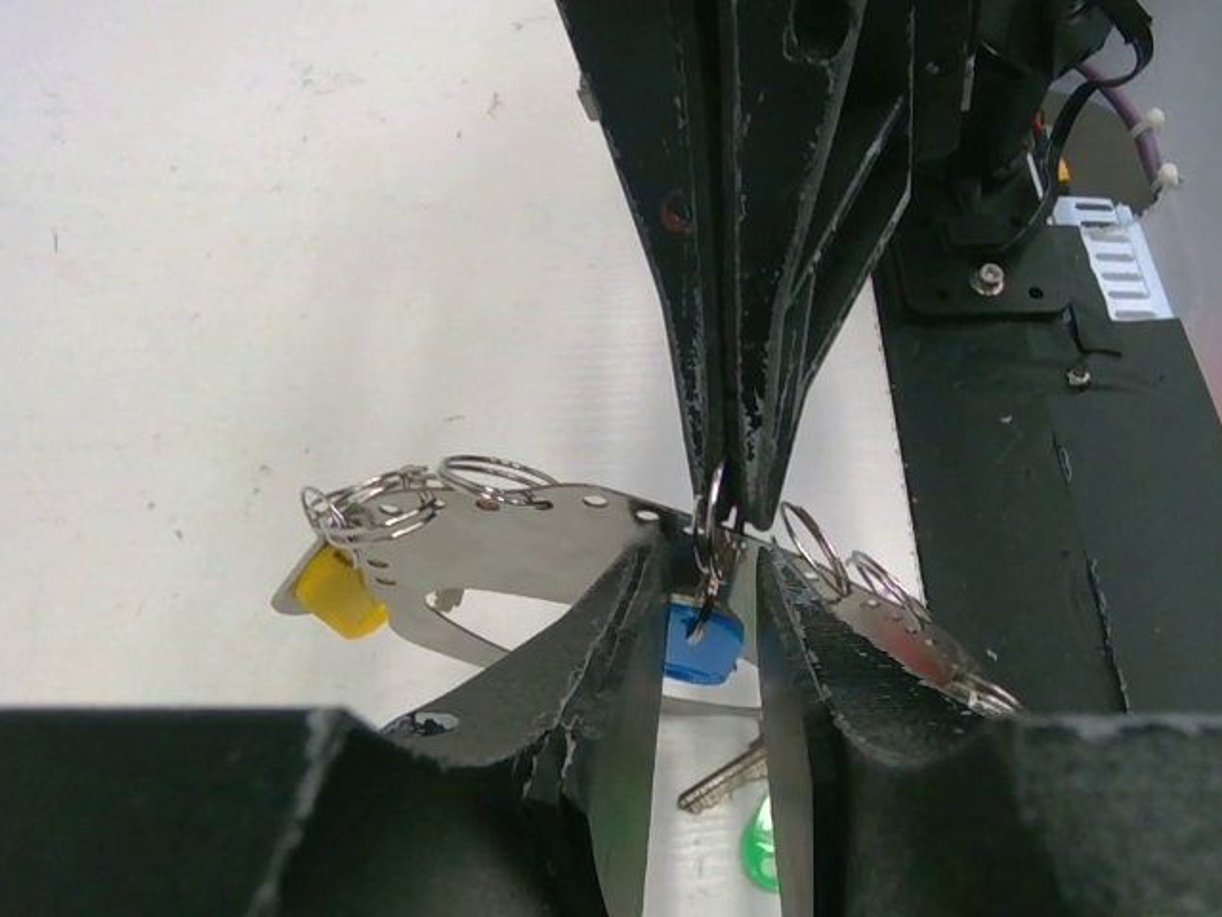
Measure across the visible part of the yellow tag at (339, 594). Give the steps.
Real span ≈ 1.9 cm
Edges: (307, 563), (374, 629)
Span in the image = √((374 - 307)² + (629 - 563)²) = 94 px
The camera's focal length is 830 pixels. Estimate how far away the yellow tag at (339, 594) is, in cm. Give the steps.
Depth = focal length · real span / span in the image = 830 · 1.9 / 94 = 16.8 cm
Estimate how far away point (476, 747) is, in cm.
6.7
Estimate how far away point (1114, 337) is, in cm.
33.9
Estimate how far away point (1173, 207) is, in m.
0.38
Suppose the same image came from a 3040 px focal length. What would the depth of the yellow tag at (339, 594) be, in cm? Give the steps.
Depth = focal length · real span / span in the image = 3040 · 1.9 / 94 = 61.4 cm
